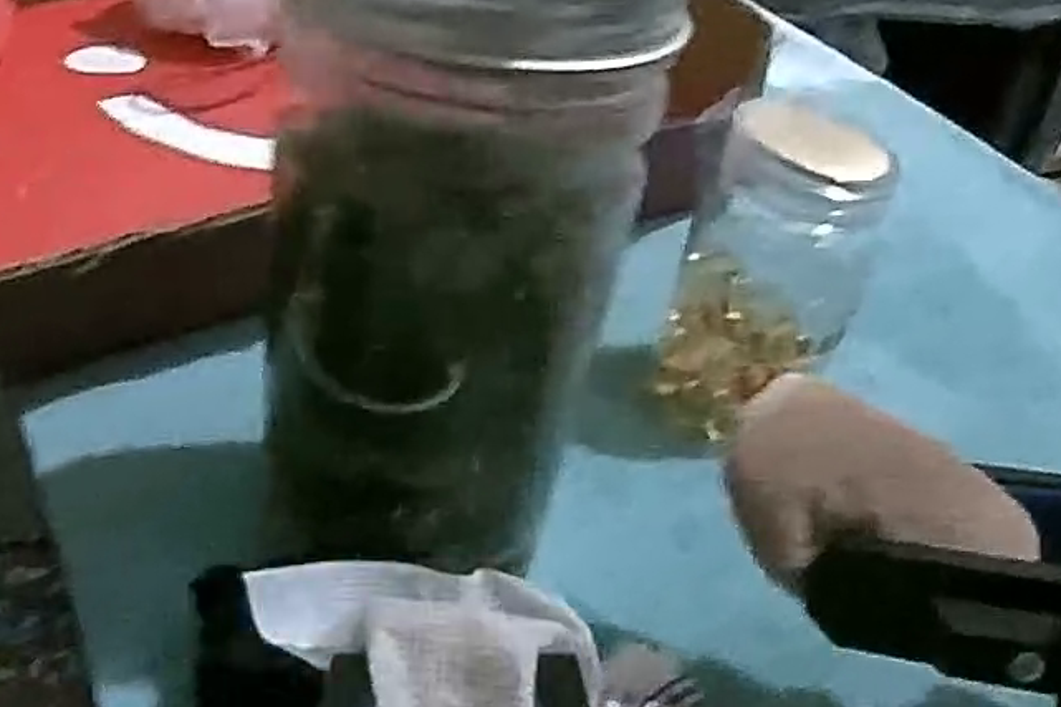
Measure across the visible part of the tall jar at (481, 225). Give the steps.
True span ≈ 5.4 cm
Endpoints: (272, 213), (631, 234)
Span in the image = √((631 - 272)² + (234 - 213)²) = 360 px
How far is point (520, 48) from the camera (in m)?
0.116
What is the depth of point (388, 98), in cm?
12.4
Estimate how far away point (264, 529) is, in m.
0.205
